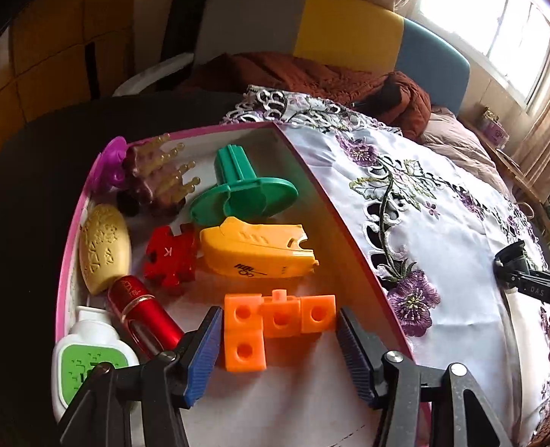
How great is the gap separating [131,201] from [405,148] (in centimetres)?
39.3

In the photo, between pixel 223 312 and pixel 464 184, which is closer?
pixel 223 312

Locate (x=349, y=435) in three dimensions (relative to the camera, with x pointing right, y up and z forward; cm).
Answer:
(4.3, -12.0, 8.7)

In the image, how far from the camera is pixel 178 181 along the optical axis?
0.493 ft

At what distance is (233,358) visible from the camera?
9.8 centimetres

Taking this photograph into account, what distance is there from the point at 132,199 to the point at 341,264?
169 mm

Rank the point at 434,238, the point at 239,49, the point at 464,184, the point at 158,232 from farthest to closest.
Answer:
the point at 239,49 > the point at 464,184 > the point at 434,238 > the point at 158,232

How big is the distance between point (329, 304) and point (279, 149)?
0.16 metres

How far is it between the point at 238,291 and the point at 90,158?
0.26 meters

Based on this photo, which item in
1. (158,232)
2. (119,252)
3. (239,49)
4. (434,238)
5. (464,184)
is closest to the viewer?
(119,252)

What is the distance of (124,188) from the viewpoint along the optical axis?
0.17 metres

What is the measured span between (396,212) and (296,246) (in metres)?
0.14

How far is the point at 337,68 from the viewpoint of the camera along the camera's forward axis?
64.4 centimetres

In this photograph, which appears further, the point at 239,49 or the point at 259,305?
the point at 239,49

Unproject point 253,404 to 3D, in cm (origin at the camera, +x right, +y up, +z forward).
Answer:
(-1.2, -9.6, 9.7)

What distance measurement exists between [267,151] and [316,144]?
0.235 feet

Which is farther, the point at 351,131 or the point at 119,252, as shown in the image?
the point at 351,131

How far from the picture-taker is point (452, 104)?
69.6 cm

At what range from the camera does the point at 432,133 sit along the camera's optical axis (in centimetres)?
53.5

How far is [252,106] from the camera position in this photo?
12.47 inches

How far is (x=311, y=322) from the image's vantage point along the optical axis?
0.347 feet

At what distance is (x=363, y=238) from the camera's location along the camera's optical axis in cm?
19.4

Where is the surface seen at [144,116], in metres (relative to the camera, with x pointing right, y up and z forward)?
(-0.194, 0.166, 0.286)
